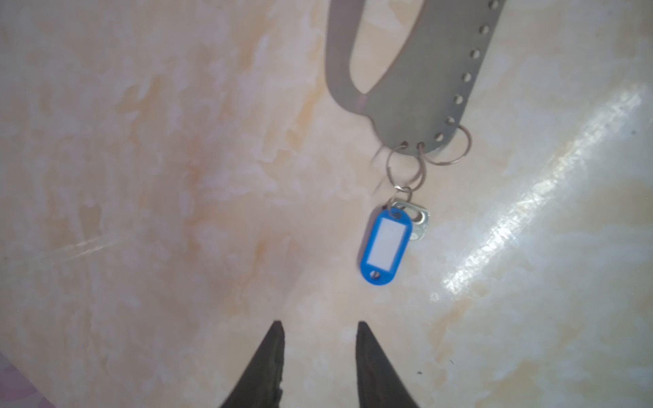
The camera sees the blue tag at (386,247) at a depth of 0.142 meters.
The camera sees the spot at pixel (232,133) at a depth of 0.156 meters.
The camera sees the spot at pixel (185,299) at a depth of 0.195 meters.
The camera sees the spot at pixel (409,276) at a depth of 0.143 meters.
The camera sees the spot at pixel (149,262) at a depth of 0.198 meters.
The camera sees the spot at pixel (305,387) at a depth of 0.180 meters.
